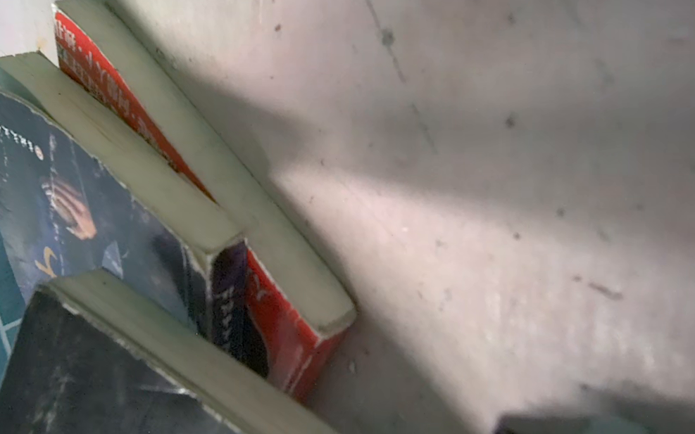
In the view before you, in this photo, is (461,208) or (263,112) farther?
(263,112)

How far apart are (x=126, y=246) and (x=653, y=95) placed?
126 millimetres

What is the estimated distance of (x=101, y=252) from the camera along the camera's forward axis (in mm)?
151

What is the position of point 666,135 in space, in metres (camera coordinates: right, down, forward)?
(0.039, -0.010, 0.068)

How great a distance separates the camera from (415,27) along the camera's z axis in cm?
8.5

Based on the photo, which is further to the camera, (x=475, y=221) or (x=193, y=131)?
(x=193, y=131)

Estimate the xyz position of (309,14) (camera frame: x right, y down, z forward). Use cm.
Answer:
(-0.9, -4.1, 9.9)

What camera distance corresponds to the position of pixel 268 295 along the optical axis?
114 mm

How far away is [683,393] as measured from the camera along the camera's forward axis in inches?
3.02

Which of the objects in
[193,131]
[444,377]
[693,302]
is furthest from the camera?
[193,131]

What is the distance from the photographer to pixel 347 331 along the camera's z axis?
0.123 m

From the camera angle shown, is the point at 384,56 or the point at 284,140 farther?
the point at 284,140

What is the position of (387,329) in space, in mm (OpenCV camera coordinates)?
(8, 24, 113)

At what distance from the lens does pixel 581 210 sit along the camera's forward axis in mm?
77

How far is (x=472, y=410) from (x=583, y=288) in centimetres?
3.7

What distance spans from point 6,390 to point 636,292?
0.406 feet

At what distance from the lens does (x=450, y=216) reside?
93mm

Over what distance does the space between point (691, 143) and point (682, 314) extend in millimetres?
22

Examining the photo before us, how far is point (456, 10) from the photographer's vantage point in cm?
7.9

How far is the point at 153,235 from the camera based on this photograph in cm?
11.7

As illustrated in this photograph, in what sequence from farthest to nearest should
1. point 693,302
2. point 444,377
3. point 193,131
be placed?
point 193,131, point 444,377, point 693,302

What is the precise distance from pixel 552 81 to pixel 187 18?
100 millimetres

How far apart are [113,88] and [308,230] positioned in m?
0.083
